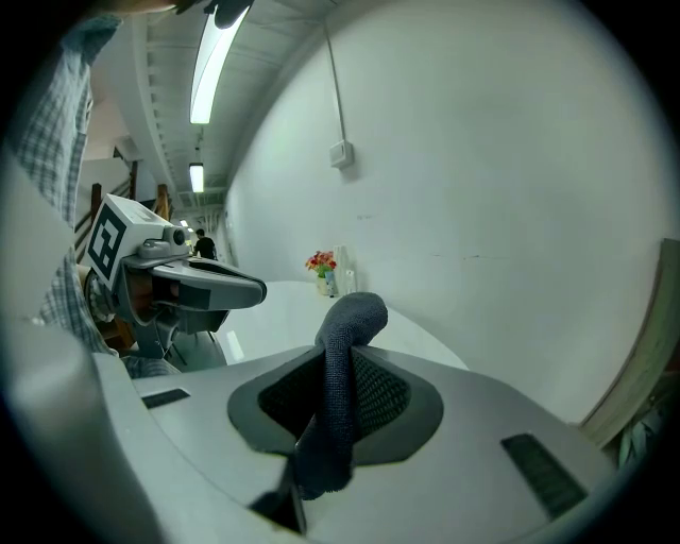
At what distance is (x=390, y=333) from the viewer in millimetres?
398

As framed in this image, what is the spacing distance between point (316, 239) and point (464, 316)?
724 millimetres

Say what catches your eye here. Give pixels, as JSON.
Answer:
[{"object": "long lamp", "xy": [213, 74]}]

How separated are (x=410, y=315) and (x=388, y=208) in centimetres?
37.2

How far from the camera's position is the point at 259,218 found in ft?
4.70

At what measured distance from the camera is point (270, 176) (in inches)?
43.54

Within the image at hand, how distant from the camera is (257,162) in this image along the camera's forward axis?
4.141ft

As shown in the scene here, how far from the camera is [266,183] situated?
1183 mm

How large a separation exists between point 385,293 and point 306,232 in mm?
557

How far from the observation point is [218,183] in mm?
2723

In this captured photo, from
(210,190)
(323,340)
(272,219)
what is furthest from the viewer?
(210,190)

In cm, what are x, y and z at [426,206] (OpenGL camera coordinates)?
(24.9, 18.7, -41.2)

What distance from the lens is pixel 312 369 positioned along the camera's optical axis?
8.8 cm

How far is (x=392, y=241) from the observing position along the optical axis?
521 mm

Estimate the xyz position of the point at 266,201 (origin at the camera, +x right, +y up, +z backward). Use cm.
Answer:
(-63.3, 60.1, -124.2)

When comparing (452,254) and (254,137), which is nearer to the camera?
(452,254)

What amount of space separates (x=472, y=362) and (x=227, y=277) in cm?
64.2

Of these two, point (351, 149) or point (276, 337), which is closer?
point (276, 337)
